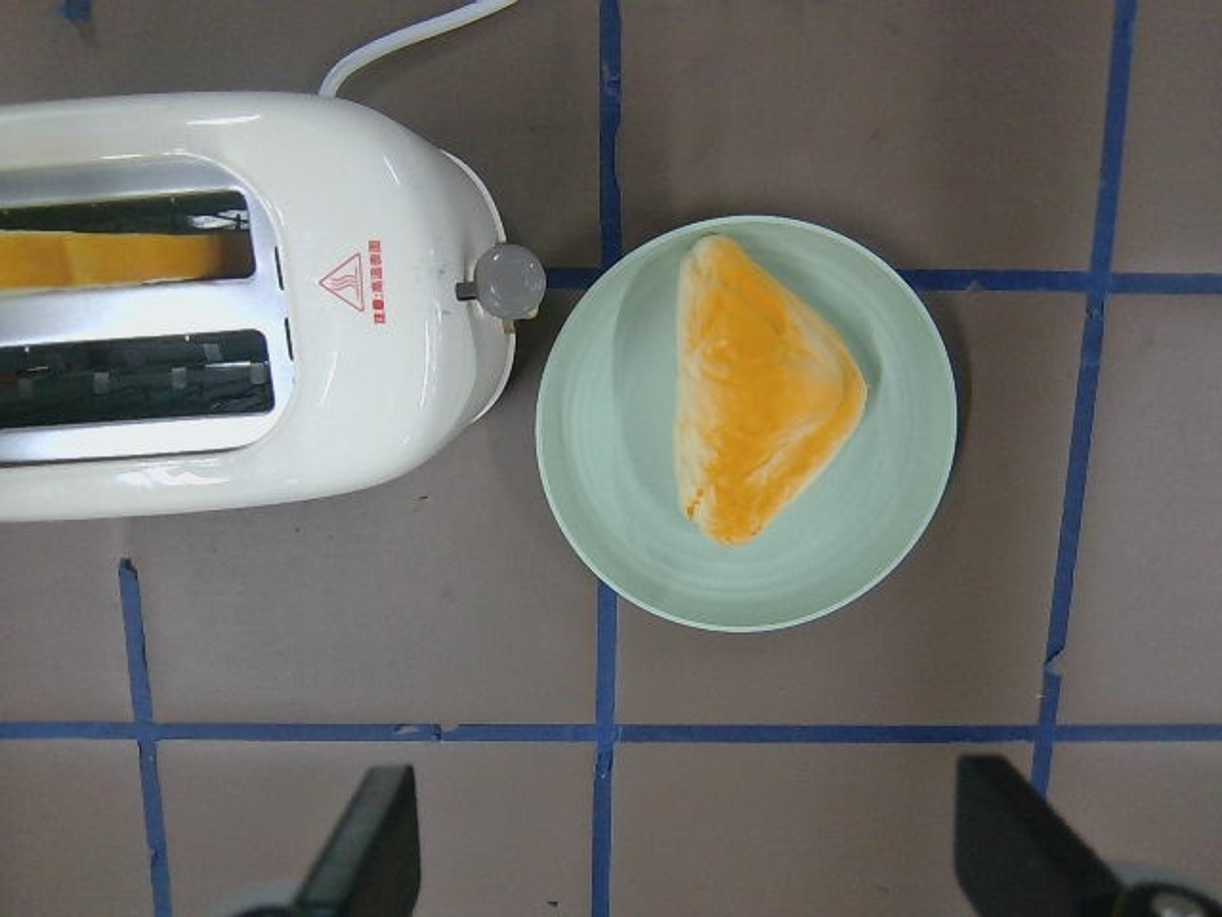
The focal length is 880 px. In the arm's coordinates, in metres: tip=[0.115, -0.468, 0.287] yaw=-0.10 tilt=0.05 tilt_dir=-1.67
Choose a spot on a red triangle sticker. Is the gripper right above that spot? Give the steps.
Red triangle sticker: at (346, 281)
Going straight down, the gripper lands at: (640, 496)
Error right in the image ≈ -0.092 m
Error up in the image ≈ 0.098 m
Image right, in the arm's axes = (cos(yaw), sin(yaw)) = (cos(-0.10), sin(-0.10)) = (0.995, -0.100)
Image up, in the arm's axes = (-sin(yaw), cos(yaw)) = (0.100, 0.995)
Move = error right × image right + error up × image up = -0.092 × (0.995, -0.100) + 0.098 × (0.100, 0.995) = (-0.082, 0.107) m
New position = tip + move = (0.115, -0.468) + (-0.082, 0.107) = (0.033, -0.361) m
Length of the move = √((-0.082)² + 0.107²) = 0.135 m
Lined up (within 0.02 m)? 0.135 ≥ 0.02, so no
